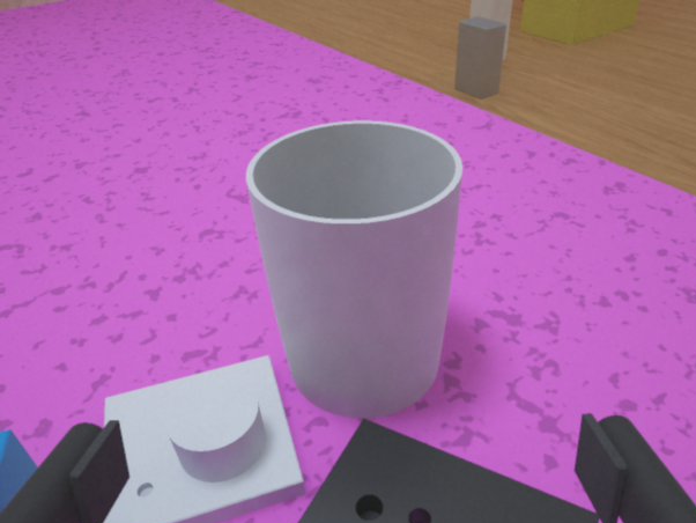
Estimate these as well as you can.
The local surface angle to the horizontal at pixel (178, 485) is 0 deg.
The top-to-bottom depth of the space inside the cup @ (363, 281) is 92 mm.
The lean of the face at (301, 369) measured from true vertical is 4 deg.
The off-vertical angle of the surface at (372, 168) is 1 deg.
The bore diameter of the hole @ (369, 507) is 9 mm.
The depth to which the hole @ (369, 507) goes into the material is 11 mm.
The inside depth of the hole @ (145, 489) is 3 mm.
